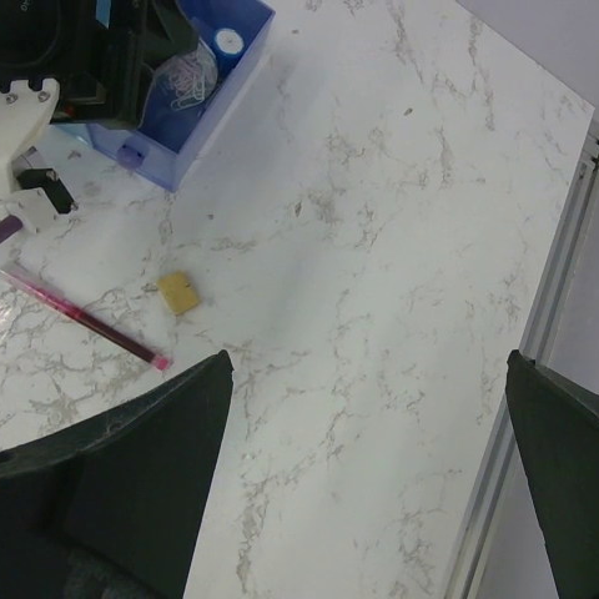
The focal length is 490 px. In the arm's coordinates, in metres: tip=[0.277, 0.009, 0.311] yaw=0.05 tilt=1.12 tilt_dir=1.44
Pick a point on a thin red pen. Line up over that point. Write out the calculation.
Thin red pen: at (16, 275)
Where the gripper would land: (245, 396)
Offset right in the image: about -0.179 m
Offset up in the image: about 0.090 m
Image right, in the arm's axes = (cos(yaw), sin(yaw)) = (cos(0.05), sin(0.05)) = (0.999, 0.050)
Image up, in the arm's axes = (-sin(yaw), cos(yaw)) = (-0.050, 0.999)
Move = offset right * image right + offset up * image up = -0.179 * (0.999, 0.050) + 0.090 * (-0.050, 0.999) = (-0.183, 0.081) m
Goal = tip + move = (0.277, 0.009) + (-0.183, 0.081) = (0.094, 0.090) m
Length of the move = sqrt((-0.183)^2 + 0.081^2) = 0.200 m
Lined up before the move (within 0.02 m)? 0.200 >= 0.02, so no
